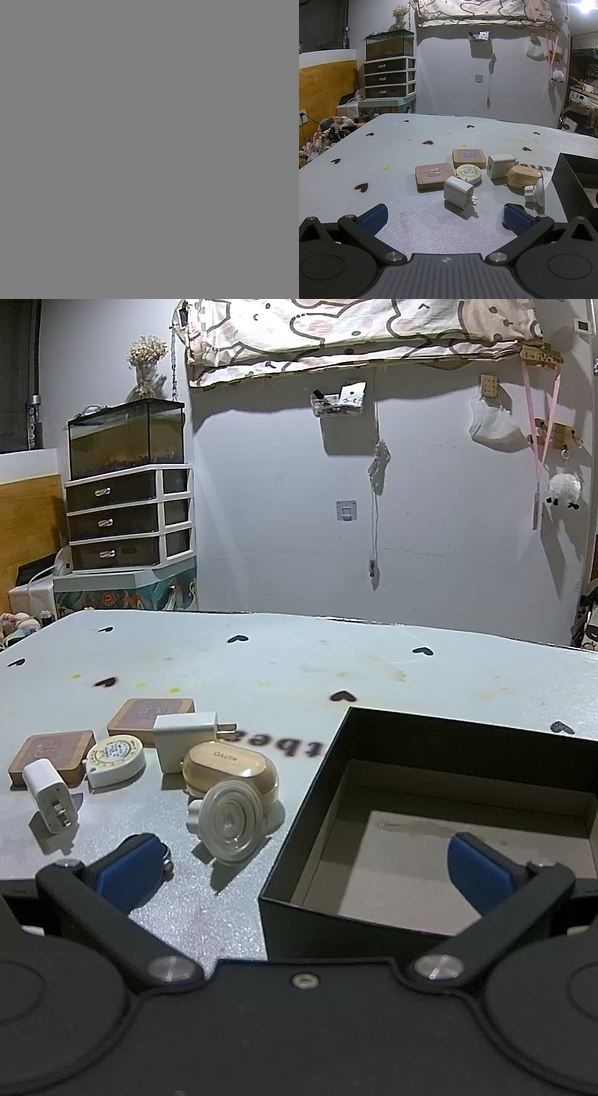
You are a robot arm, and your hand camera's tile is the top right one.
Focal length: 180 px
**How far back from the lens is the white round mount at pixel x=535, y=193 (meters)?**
0.271 m, roughly.

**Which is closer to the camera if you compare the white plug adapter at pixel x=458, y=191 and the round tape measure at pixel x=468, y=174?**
Looks like the white plug adapter.

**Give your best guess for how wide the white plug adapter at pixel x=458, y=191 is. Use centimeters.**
5.1 cm wide.

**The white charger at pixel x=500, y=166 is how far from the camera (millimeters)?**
Roughly 337 mm.

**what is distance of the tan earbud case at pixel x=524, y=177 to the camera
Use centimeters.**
Somewhere near 30.6 cm.

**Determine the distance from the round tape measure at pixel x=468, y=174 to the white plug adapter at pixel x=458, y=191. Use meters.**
Estimated: 0.080 m.

